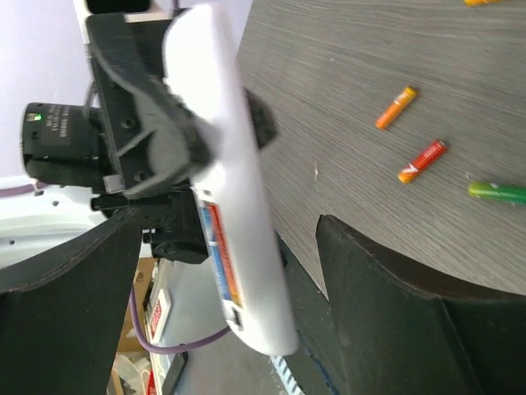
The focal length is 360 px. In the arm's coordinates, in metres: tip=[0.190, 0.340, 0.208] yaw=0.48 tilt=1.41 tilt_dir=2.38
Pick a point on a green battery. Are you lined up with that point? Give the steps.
Green battery: at (480, 189)
Where the gripper would land, going straight down: (228, 218)
Gap right in the picture ≈ 0.006 m
Gap up in the picture ≈ 0.035 m
Picture right, in the arm's axes = (cos(yaw), sin(yaw)) = (cos(0.48), sin(0.48)) = (0.887, 0.462)
Picture up, in the arm's axes = (-sin(yaw), cos(yaw)) = (-0.462, 0.887)
Move = gap right × picture right + gap up × picture up = 0.006 × (0.887, 0.462) + 0.035 × (-0.462, 0.887) = (-0.011, 0.034) m
Target = tip + move = (0.190, 0.340) + (-0.011, 0.034) = (0.179, 0.374) m
Distance to move = √((-0.011)² + 0.034²) = 0.036 m
Lined up (within 0.02 m)? 0.036 ≥ 0.02, so no
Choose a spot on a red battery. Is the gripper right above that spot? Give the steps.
Red battery: at (436, 150)
Where the gripper would land, going straight down: (228, 218)
Gap right in the picture ≈ -0.019 m, ignoring height (the point only appears right of the landing spot because of the viewpoint)
Gap up in the picture ≈ 0.072 m
Picture right, in the arm's axes = (cos(yaw), sin(yaw)) = (cos(0.48), sin(0.48)) = (0.887, 0.462)
Picture up, in the arm's axes = (-sin(yaw), cos(yaw)) = (-0.462, 0.887)
Move = gap right × picture right + gap up × picture up = -0.019 × (0.887, 0.462) + 0.072 × (-0.462, 0.887) = (-0.050, 0.055) m
Target = tip + move = (0.190, 0.340) + (-0.050, 0.055) = (0.140, 0.395) m
Distance to move = √((-0.050)² + 0.055²) = 0.074 m
Lined up (within 0.02 m)? 0.074 ≥ 0.02, so no
